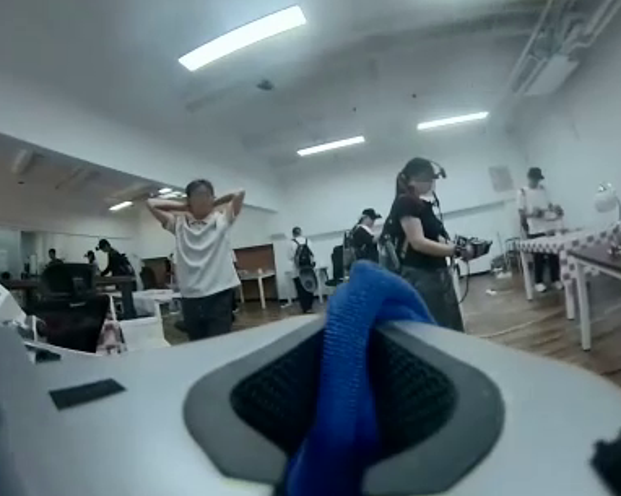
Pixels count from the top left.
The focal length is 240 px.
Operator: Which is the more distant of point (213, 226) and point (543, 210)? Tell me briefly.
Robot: It's point (543, 210).
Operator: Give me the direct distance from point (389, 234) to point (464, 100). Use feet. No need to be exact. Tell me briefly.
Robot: Best guess: 13 feet.
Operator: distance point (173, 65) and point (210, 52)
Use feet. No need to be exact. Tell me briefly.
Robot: Best guess: 5 feet.
